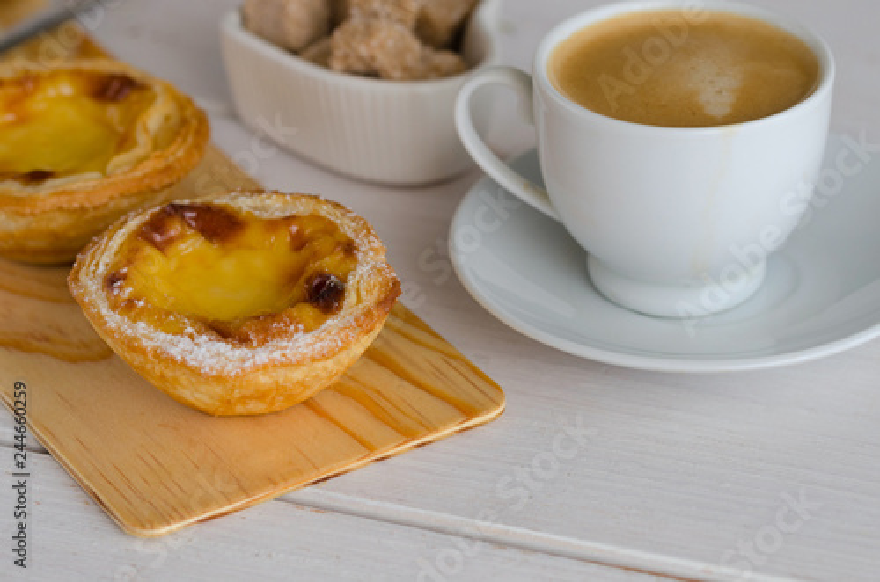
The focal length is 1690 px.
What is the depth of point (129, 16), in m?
0.579
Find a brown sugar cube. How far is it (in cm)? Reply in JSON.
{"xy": [375, 50], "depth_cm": 46.7}
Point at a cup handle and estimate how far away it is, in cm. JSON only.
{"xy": [484, 150], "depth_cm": 43.6}
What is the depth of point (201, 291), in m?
0.399
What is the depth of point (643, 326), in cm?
41.6
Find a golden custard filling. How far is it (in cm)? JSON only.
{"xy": [233, 271], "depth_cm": 40.4}
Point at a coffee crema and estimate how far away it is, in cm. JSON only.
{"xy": [685, 67], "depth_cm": 41.3}
